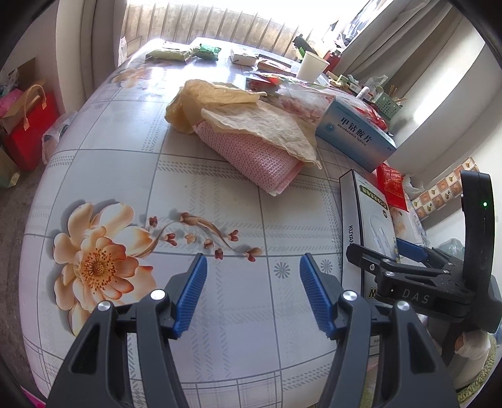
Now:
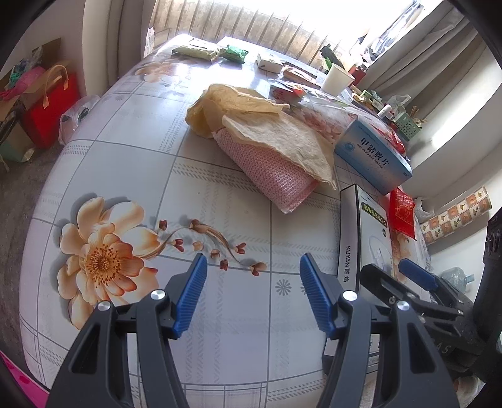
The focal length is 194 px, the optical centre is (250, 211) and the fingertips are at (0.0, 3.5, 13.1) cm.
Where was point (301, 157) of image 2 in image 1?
[283, 140]
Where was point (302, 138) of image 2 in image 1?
[283, 123]
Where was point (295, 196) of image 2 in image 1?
[281, 179]
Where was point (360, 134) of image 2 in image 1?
[340, 114]
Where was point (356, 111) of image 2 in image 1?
[333, 92]
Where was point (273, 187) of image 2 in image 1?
[259, 171]
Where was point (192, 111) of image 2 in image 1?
[171, 109]
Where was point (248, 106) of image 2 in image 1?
[225, 98]
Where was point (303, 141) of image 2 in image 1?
[284, 125]
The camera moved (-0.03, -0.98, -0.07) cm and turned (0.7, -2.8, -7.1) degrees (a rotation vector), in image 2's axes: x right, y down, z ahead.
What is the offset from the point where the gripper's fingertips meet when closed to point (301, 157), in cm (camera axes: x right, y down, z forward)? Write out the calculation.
In image 1: (283, 140)
Lens distortion: too large to triangulate
Estimated depth: about 17.9 cm
Right of the camera: about 4.9 cm
Down from the camera: about -5.2 cm
From the fingertips = (right, down, depth) - fingertips = (4.9, -5.2, 17.9) - (0.0, 3.5, 13.1) = (4.9, -8.7, 4.8) cm
Between the fingers? no
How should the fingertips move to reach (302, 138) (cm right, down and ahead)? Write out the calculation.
In image 1: (283, 123)
Lens distortion: small
With the camera's turn undone = (283, 123) rotated by (-0.7, 2.8, 7.1) degrees = (303, 130)
Parallax in y = 130 - 138 = -8 px, too small to triangulate
Estimated depth: about 19.6 cm
Right of the camera: about 5.7 cm
Down from the camera: about -8.0 cm
From the fingertips = (right, down, depth) - fingertips = (5.7, -8.0, 19.6) - (0.0, 3.5, 13.1) = (5.7, -11.5, 6.5) cm
Between the fingers? no
